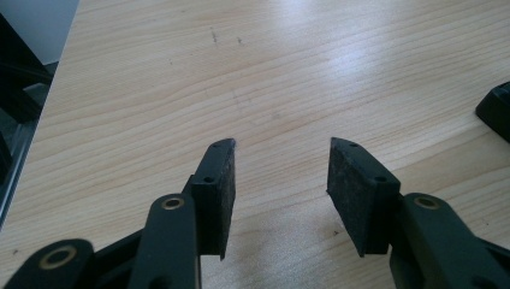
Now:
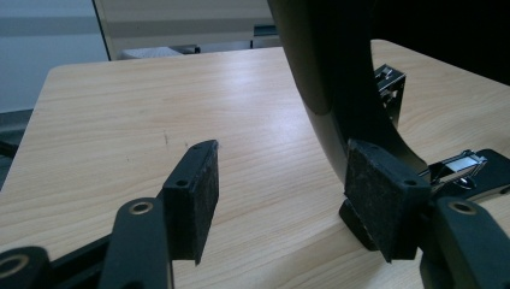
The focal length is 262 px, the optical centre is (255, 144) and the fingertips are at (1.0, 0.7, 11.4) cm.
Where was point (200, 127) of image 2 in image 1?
[253, 19]
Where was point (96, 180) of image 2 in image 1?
[138, 87]
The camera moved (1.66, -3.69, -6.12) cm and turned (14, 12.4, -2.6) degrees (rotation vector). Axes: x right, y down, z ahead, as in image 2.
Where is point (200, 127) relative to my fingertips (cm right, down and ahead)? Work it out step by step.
Match in image 1: (253, 19)
Lens distortion: small
Corrected for the turn = (253, 19) rotated by (-14, -12.4, 2.6) degrees = (202, 88)
Shift in y = 88 - 127 = -39 px
Pixels from centre = 88 - 144 = -56 px
Depth = (focal length · move down - pixels from centre · move ahead) / shift = (262 · (-3.69) - (-56) · (-6.12)) / (-39) = (-966.78 - 342.72) / (-39) = -1309.5 / (-39) = 33.6 cm
Right of the camera = (x - centre x) · depth / focal length = (200 - 255) · 33.6 / 262 = -7.1 cm
Down from the camera = (y - centre y) · depth / focal length = (127 - 144) · 33.6 / 262 = -2.2 cm
Offset = (right, down, depth) - fingertips = (-7.1, -2.2, 33.6) - (1.0, 0.7, 11.4) = (-8.1, -2.9, 22.2) cm
Between the fingers? no
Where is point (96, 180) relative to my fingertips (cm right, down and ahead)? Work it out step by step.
Match in image 1: (138, 87)
Lens distortion: small
Corrected for the turn = (138, 87) rotated by (-14, -12.4, 2.6) degrees = (68, 142)
Shift in y = 142 - 180 = -38 px
Pixels from centre = 142 - 144 = -2 px
Depth = (focal length · move down - pixels from centre · move ahead) / shift = (262 · (-3.69) - (-2) · (-6.12)) / (-38) = (-966.78 - 12.24) / (-38) = -979.02 / (-38) = 25.8 cm
Right of the camera ≈ -15.8 cm
Down from the camera ≈ 3.6 cm
Offset = (right, down, depth) - fingertips = (-15.8, 3.6, 25.8) - (1.0, 0.7, 11.4) = (-16.8, 2.9, 14.4) cm
Between the fingers? no
